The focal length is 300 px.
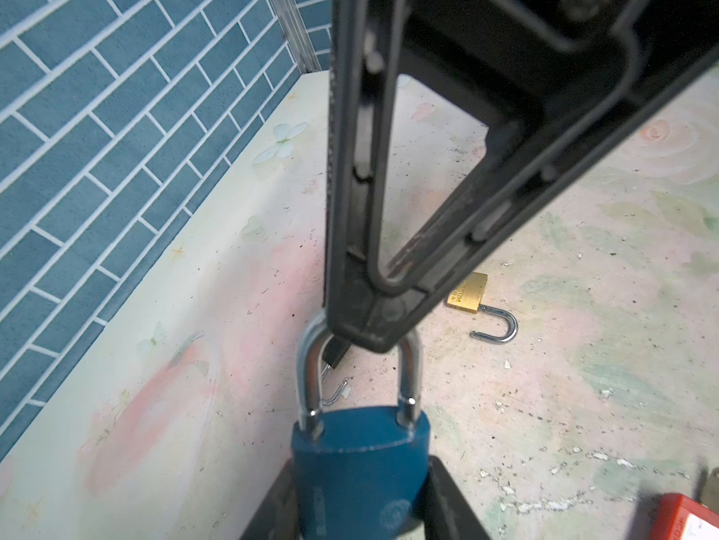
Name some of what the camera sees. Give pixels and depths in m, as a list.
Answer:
- silver shackle (410, 369): 0.079 m
- red padlock (706, 519): 0.146 m
- blue padlock (361, 467): 0.073 m

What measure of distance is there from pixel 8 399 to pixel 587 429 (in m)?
0.656

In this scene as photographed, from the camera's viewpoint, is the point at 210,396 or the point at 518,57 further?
the point at 210,396

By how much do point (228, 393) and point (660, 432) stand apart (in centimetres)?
35.3

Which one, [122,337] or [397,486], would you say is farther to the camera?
[122,337]

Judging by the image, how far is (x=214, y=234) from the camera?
18.83 inches

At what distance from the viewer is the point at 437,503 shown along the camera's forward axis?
68 millimetres

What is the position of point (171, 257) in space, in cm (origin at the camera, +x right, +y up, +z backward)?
(-29.8, 1.7, -48.3)

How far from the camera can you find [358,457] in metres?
0.073

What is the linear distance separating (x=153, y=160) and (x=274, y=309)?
344mm

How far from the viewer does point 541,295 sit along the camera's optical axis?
0.255 m

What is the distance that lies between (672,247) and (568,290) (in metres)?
0.082

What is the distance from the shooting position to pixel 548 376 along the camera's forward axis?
0.722 feet

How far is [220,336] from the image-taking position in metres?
0.357

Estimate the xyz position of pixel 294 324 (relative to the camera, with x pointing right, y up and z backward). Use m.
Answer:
(-0.073, -0.058, -0.328)

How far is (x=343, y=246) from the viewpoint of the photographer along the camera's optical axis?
60 mm

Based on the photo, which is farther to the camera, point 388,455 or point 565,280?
point 565,280

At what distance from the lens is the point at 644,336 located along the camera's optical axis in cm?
21.4
